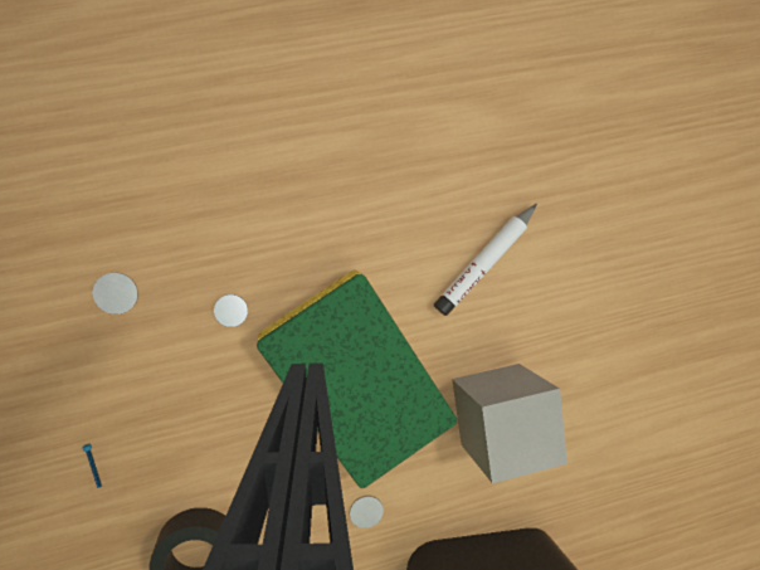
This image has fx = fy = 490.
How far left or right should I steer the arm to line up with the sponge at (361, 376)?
Right 15mm.
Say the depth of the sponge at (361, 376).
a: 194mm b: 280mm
b
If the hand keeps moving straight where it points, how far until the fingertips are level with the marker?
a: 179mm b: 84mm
a
